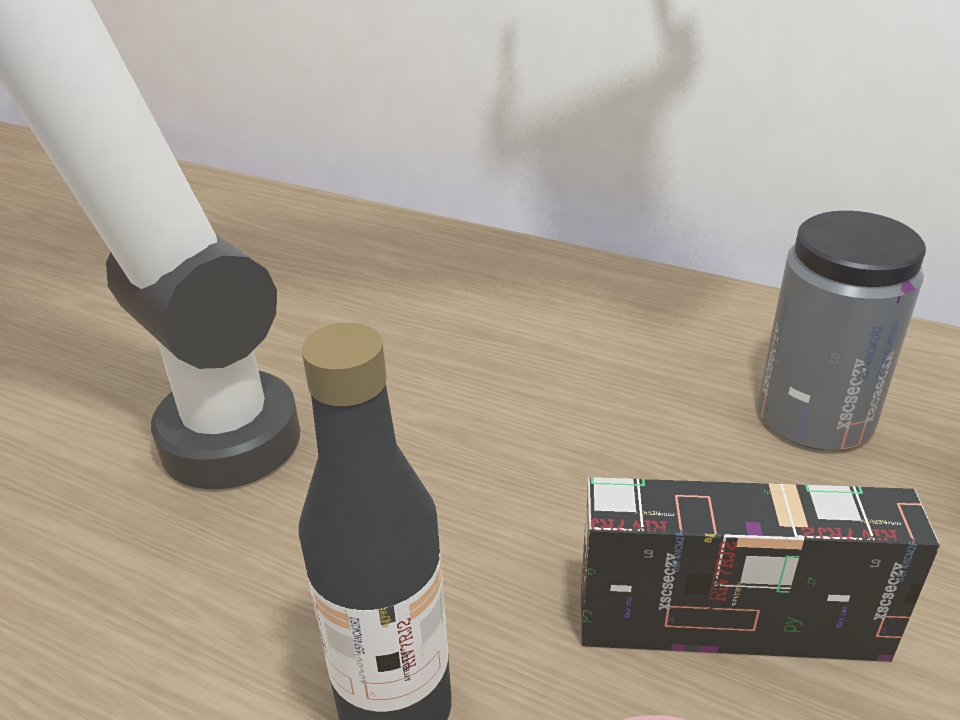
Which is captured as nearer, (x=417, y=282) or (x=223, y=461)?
(x=223, y=461)

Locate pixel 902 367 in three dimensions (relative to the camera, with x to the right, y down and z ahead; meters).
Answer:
(0.329, 0.006, 0.683)

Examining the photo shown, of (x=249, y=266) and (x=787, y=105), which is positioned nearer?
(x=249, y=266)

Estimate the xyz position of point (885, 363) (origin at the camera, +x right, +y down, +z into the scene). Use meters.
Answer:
(0.260, 0.002, 0.564)

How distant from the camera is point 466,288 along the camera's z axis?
31.27 inches

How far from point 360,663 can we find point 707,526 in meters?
0.178

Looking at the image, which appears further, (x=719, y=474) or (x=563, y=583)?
(x=719, y=474)

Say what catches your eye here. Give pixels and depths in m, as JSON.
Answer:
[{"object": "bottle", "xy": [370, 541], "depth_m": 0.353}]

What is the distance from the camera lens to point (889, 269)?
1.708 ft

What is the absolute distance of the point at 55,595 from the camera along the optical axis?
0.526m

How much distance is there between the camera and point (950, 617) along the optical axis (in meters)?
0.496

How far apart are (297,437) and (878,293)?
393mm

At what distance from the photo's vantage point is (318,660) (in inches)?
19.07

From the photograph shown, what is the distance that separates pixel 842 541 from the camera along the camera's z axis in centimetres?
42.2

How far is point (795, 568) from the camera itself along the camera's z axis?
1.429 ft

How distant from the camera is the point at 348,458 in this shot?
0.339 meters

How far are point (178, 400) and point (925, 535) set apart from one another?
447 mm

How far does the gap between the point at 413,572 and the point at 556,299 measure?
44.2 centimetres
